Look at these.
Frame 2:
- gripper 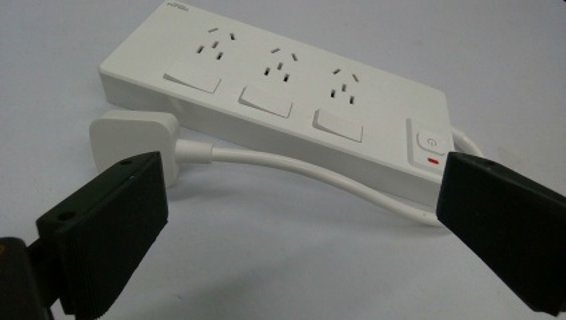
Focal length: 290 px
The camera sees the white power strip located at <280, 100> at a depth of 16.8 cm.
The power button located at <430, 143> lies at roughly 17.2 cm from the camera.
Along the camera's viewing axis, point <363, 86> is 19.4 cm out.
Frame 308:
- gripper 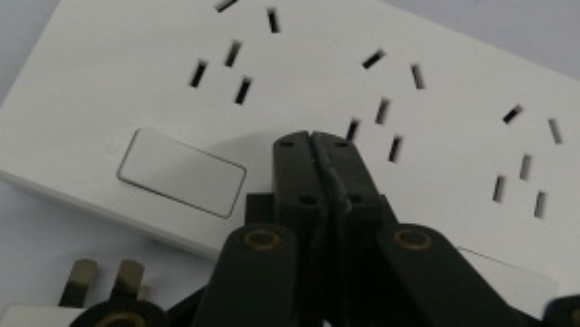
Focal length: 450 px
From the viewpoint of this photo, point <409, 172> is 12.1 cm away.
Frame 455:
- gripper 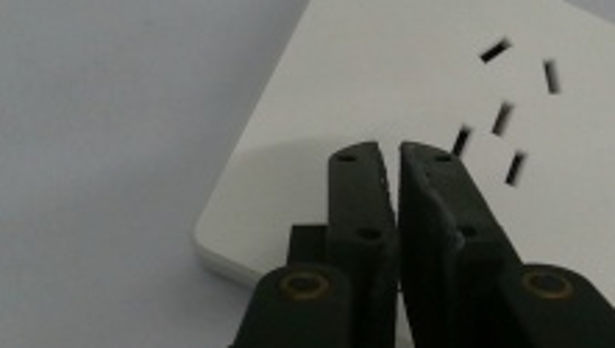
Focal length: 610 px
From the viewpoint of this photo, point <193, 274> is 13.9 cm away.
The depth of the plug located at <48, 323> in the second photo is 9.3 cm.
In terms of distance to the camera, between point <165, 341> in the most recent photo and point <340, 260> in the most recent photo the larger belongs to point <165, 341> in the most recent photo.
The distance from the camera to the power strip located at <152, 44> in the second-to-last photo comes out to 11.9 cm.
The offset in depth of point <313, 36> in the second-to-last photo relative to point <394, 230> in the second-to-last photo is 5.0 cm.
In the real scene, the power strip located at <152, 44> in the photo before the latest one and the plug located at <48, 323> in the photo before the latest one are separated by 7.2 cm, point to point.
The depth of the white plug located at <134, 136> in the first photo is 12.8 cm.
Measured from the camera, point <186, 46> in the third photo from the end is 18.0 cm away.
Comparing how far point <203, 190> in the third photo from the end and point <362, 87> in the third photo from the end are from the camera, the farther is point <362, 87> in the third photo from the end.
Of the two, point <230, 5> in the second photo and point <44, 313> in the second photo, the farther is point <230, 5> in the second photo.
